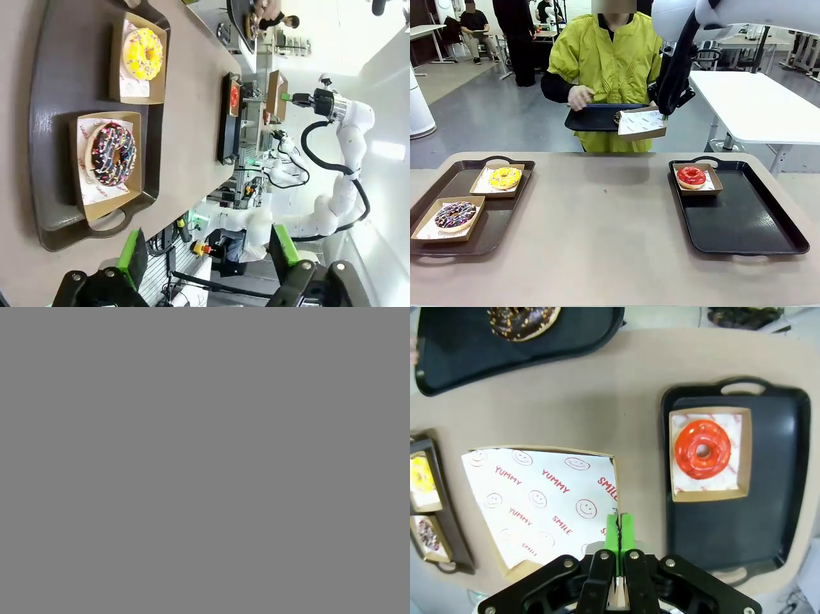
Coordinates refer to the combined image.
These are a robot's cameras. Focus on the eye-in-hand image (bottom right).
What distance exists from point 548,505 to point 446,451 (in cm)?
42.5

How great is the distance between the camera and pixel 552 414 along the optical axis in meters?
0.39

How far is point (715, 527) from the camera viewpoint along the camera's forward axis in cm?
41.0

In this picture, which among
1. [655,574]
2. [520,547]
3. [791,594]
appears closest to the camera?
[655,574]

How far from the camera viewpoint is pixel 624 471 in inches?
15.77

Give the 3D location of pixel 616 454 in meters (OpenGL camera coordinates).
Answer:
(0.000, 0.018, -0.394)

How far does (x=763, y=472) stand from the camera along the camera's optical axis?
0.37 metres

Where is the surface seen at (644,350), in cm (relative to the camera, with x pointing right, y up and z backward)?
(4.7, 18.6, -34.3)

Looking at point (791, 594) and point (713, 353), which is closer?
point (713, 353)

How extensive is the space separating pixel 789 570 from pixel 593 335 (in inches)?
26.35

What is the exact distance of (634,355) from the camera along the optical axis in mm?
346

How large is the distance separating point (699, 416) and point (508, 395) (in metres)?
0.33

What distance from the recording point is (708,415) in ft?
1.08

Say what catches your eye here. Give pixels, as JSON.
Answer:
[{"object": "dark donut", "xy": [524, 322]}]

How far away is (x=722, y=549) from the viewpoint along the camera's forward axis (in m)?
0.42

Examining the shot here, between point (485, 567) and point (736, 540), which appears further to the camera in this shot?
point (485, 567)

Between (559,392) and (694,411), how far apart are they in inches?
8.71

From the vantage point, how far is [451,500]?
461mm
